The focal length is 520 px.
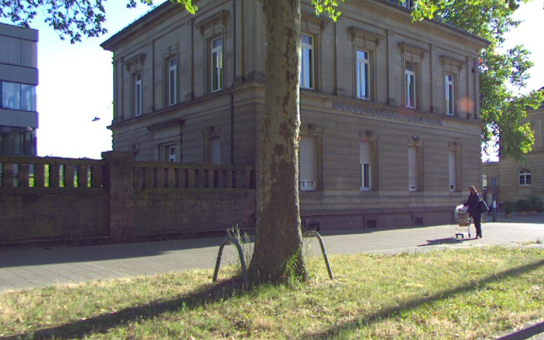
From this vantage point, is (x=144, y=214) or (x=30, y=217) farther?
(x=144, y=214)

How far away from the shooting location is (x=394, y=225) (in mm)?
22695

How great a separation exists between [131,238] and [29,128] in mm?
32120

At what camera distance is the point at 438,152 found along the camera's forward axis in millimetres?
25571

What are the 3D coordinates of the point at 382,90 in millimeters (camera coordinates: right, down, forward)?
(4951, -3430, 23205)

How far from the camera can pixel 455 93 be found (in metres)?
27.4

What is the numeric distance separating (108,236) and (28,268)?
16.0ft

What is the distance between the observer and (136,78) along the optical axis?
27.1 meters

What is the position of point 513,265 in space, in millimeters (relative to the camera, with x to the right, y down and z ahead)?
(4730, 1803, 10023)

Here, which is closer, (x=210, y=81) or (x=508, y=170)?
(x=210, y=81)

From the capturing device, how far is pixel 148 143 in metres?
24.8

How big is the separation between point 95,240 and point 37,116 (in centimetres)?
3616

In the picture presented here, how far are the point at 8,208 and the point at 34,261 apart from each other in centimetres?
295

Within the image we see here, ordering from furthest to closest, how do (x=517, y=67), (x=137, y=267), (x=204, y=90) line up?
(x=517, y=67), (x=204, y=90), (x=137, y=267)

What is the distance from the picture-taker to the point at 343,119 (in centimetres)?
2131

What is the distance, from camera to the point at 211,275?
905 cm

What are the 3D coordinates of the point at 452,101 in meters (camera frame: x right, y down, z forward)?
(9.65, -3.55, 27.67)

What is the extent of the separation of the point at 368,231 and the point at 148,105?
487 inches

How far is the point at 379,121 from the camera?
22711mm

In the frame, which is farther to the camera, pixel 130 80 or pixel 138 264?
pixel 130 80

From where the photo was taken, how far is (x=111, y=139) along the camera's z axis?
2827 centimetres

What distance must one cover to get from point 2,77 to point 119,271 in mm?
41435

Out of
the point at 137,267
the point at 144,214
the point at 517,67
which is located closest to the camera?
the point at 137,267
